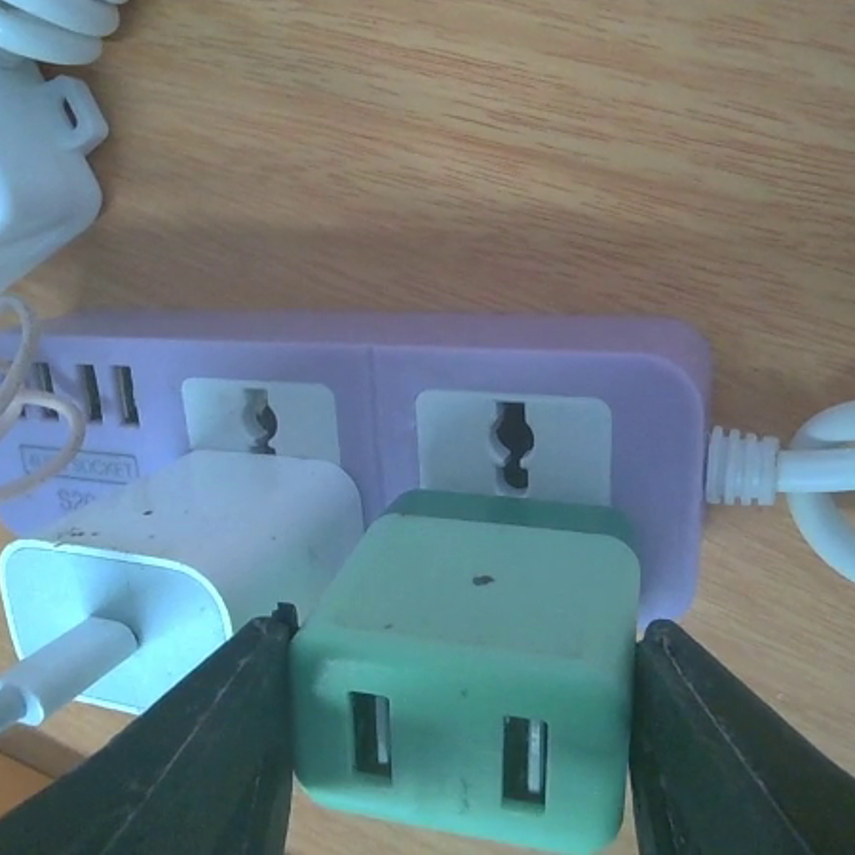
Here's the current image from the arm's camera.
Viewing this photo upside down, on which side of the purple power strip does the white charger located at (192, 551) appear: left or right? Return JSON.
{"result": "right"}
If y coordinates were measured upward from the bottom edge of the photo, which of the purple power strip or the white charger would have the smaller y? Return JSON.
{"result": "the white charger"}
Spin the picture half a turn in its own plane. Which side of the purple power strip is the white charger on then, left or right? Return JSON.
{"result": "right"}
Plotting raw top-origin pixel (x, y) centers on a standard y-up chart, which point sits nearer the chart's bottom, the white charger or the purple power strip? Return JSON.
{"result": "the purple power strip"}
